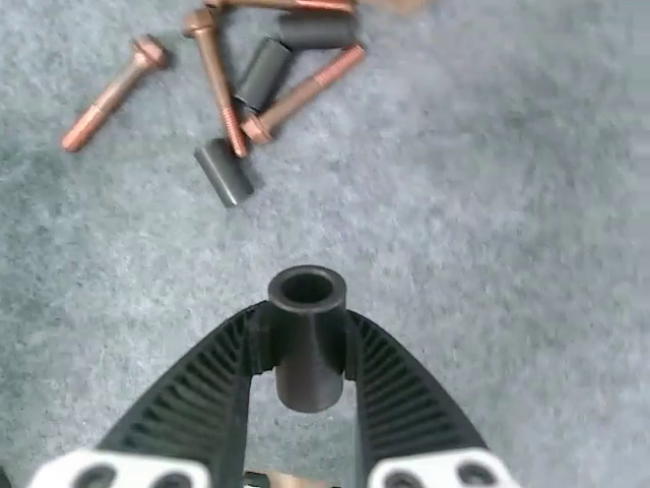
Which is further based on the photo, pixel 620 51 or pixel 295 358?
pixel 620 51

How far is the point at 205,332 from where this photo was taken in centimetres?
26.8

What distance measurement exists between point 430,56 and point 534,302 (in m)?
0.153

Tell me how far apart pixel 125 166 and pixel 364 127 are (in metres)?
0.133

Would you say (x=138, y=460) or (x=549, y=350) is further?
(x=549, y=350)

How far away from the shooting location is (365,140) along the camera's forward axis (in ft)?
0.836

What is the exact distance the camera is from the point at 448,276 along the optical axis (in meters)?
0.267

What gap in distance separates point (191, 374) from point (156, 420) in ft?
0.047

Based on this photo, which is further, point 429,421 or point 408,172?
point 408,172

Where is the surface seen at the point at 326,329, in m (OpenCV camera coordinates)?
(-0.002, 0.022, 0.118)

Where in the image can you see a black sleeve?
[307,351]

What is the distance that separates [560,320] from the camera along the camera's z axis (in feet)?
0.895

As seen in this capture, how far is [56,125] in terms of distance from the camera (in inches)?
9.80

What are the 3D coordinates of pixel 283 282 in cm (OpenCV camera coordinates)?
(-1.4, 1.1, 12.7)

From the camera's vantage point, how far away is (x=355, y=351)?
11.8 cm

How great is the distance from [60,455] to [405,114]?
0.936 feet

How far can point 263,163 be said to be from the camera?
0.837 feet

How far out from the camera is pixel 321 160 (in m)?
0.256
